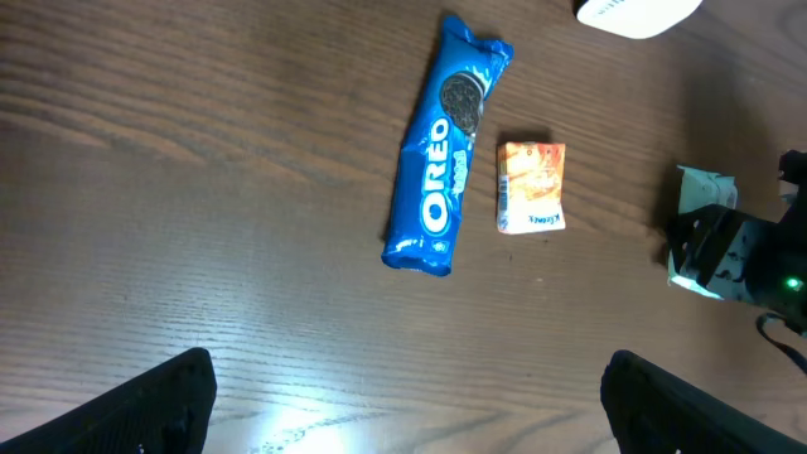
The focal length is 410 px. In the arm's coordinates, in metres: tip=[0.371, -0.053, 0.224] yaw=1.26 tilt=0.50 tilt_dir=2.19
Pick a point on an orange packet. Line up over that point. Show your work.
Orange packet: pixel (531, 162)
Going straight down, the gripper lands at: (312, 254)
Offset right in the picture ~ 0.170 m
Offset up in the picture ~ 0.073 m
Picture right, in the arm's axes = (cos(yaw), sin(yaw)) = (cos(1.26), sin(1.26)) = (0.306, 0.952)
Picture up, in the arm's axes = (-sin(yaw), cos(yaw)) = (-0.952, 0.306)
Move = offset right * picture right + offset up * picture up = 0.170 * (0.306, 0.952) + 0.073 * (-0.952, 0.306) = (-0.017, 0.184) m
New position = tip + move = (0.371, -0.053) + (-0.017, 0.184) = (0.354, 0.131) m
Distance to move = sqrt((-0.017)**2 + 0.184**2) = 0.185 m
Lined up to begin with (within 0.02 m)? 0.185 >= 0.02, so no
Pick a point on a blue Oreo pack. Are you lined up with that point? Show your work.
Blue Oreo pack: pixel (472, 62)
Going straight down, the gripper lands at: (312, 254)
Offset right in the picture ~ 0.115 m
Offset up in the picture ~ 0.146 m
Picture right, in the arm's axes = (cos(yaw), sin(yaw)) = (cos(1.26), sin(1.26)) = (0.306, 0.952)
Picture up, in the arm's axes = (-sin(yaw), cos(yaw)) = (-0.952, 0.306)
Move = offset right * picture right + offset up * picture up = 0.115 * (0.306, 0.952) + 0.146 * (-0.952, 0.306) = (-0.104, 0.154) m
New position = tip + move = (0.371, -0.053) + (-0.104, 0.154) = (0.267, 0.101) m
Distance to move = sqrt((-0.104)**2 + 0.154**2) = 0.186 m
Lined up (within 0.02 m)? 0.186 >= 0.02, so no
